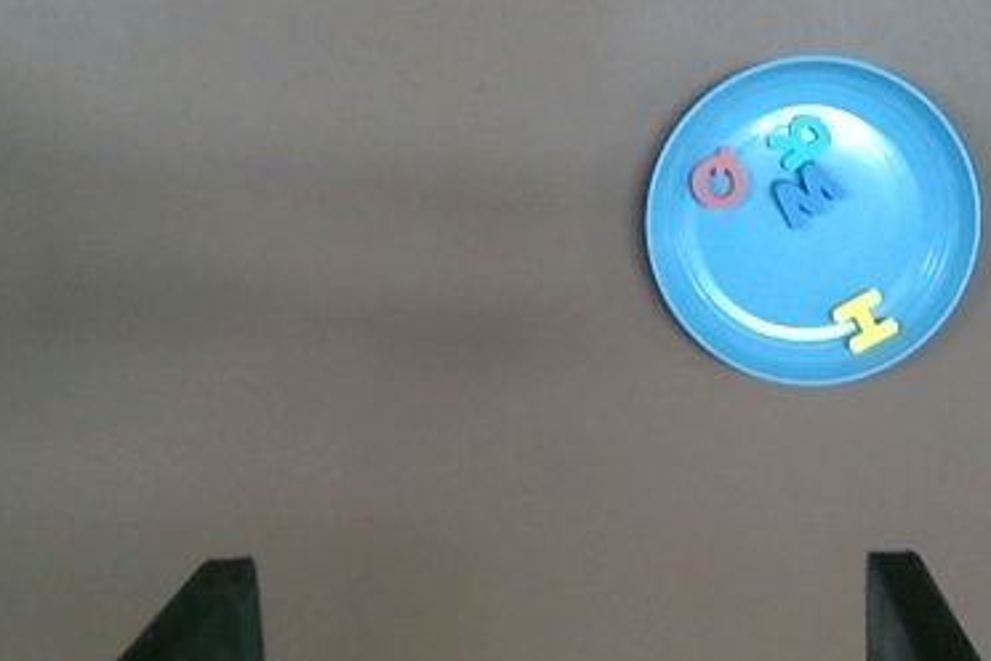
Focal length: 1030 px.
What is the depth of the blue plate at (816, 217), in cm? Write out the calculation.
Physical size: about 19.5 cm
Edges: (648, 221), (979, 221)
Size in pixels = 979 - 648 = 331 px
Depth = focal length * physical size / size in pixels = 1030 * 19.5 / 331 = 60.7 cm
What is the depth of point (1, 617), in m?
0.683
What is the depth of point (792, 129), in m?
0.619
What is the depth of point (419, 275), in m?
0.646
